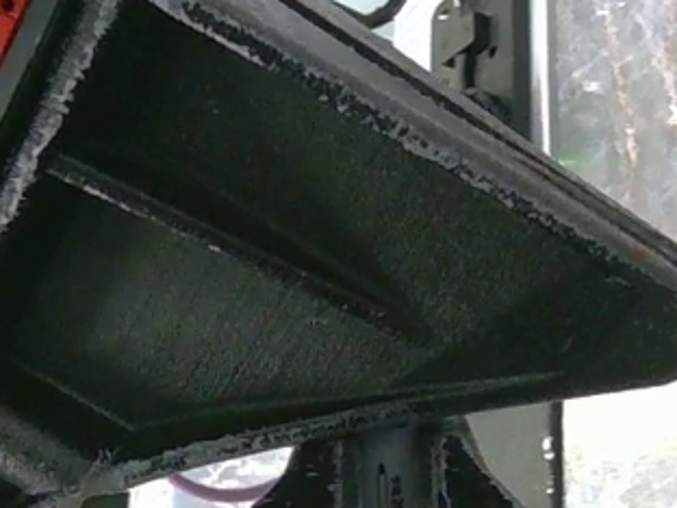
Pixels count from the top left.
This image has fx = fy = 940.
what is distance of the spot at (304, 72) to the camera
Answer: roughly 0.101 meters
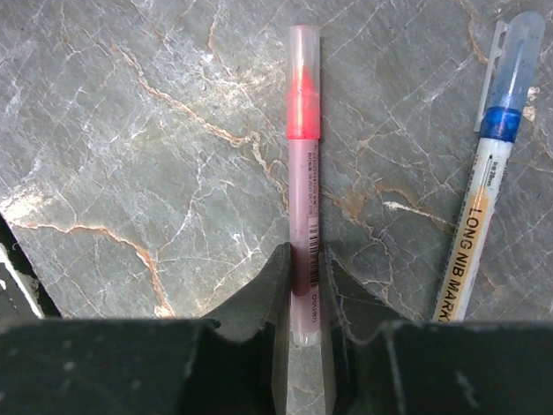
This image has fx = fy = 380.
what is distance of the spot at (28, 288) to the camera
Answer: roughly 0.174 meters
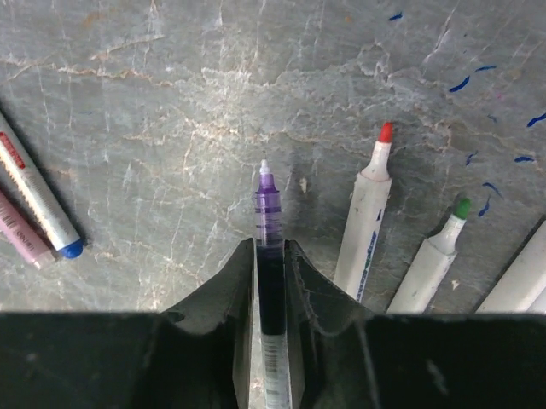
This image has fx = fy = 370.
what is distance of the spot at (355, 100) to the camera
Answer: roughly 0.134 meters
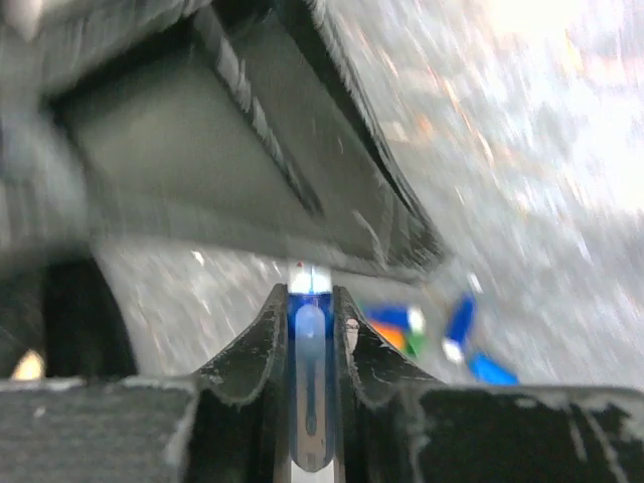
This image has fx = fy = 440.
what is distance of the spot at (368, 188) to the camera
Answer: roughly 0.117 meters
